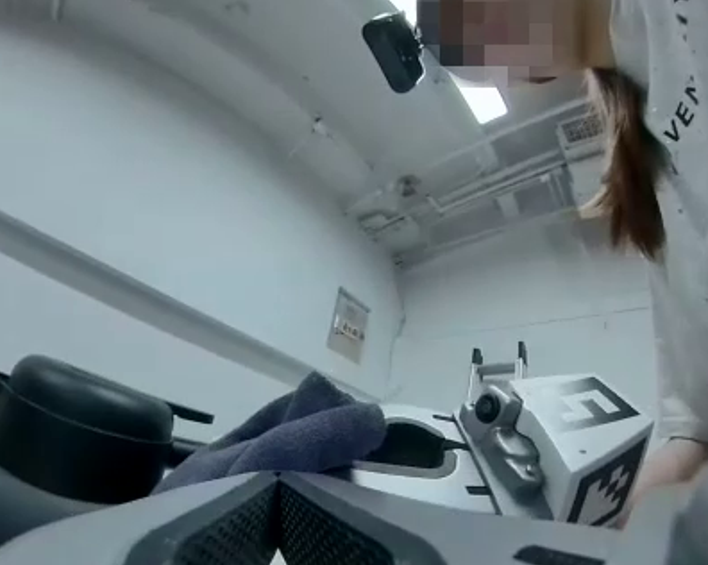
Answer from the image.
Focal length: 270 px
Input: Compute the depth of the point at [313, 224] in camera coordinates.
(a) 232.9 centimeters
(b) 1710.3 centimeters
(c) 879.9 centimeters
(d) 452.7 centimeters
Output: (a)
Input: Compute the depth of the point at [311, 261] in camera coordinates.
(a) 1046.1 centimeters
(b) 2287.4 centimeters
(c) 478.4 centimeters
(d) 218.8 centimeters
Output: (d)
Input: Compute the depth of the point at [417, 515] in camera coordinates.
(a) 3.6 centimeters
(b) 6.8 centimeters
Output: (b)
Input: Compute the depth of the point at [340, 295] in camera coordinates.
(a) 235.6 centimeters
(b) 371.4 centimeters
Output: (a)
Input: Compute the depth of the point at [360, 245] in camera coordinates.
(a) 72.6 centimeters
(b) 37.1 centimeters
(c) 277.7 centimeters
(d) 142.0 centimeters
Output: (c)
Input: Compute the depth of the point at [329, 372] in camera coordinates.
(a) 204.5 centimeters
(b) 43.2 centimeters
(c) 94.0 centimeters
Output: (a)
